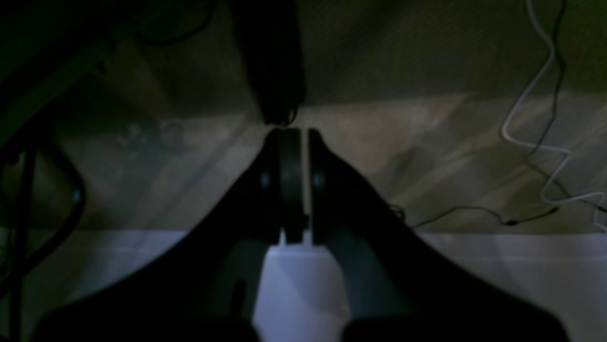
The surface at 541,291 closer than the brownish floor at 431,140? True or false? false
From the camera's viewpoint, is the surface at 556,113 closer in than the surface at 494,263? True or false? true
How far away from the viewer does the surface at 302,23 sit? Answer in meters. Number only. 0.548
depth from camera for the surface at 554,133
Answer in meters. Number only. 0.708
i need the depth for the surface at 131,72
Answer in meters. Number only. 0.673
Tell me the distance between the surface at 541,291 and the brownish floor at 431,140. Answer in meters. Number only. 0.758
